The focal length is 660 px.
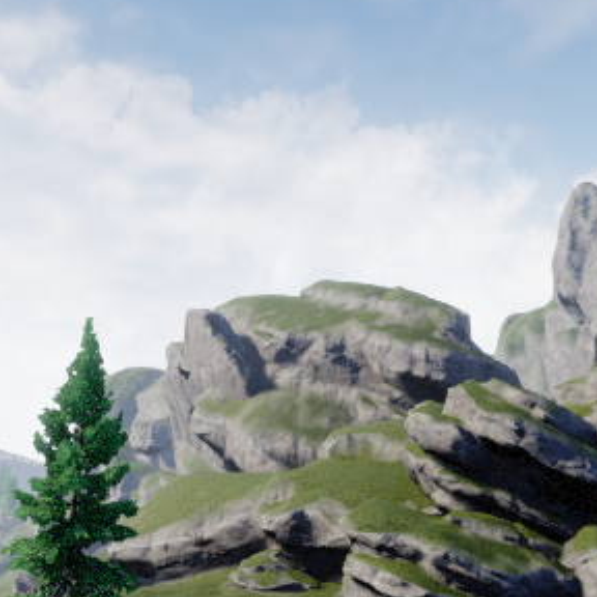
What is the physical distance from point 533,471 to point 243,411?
37.0 metres

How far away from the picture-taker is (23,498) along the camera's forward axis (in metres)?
25.1

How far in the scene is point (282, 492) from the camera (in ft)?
184

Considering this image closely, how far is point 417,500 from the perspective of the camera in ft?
171

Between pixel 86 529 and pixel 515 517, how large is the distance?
33.2 metres

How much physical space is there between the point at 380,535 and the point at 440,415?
11.2 m

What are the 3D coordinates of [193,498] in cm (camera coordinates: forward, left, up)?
(5894, 936, -1818)

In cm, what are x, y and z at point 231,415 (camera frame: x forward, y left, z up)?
(7712, 788, -1408)

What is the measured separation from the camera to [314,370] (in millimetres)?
78447

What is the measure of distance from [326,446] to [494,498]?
19.6 m

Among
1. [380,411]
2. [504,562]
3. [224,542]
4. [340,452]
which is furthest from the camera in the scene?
[380,411]

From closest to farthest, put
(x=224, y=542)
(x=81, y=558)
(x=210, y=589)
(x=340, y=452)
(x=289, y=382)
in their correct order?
(x=81, y=558), (x=210, y=589), (x=224, y=542), (x=340, y=452), (x=289, y=382)

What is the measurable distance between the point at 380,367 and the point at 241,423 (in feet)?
55.5

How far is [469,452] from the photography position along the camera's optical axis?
4890cm

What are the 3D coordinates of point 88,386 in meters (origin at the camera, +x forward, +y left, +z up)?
(26.71, 8.52, -3.71)

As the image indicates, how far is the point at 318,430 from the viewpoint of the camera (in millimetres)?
72460

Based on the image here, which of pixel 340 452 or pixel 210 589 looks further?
pixel 340 452

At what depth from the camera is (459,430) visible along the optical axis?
161 ft

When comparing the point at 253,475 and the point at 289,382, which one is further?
the point at 289,382

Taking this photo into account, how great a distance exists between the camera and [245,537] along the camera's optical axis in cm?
5435

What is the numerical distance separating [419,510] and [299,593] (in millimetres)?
10715

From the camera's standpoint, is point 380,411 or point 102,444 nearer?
point 102,444

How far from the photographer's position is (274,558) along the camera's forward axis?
5025 centimetres
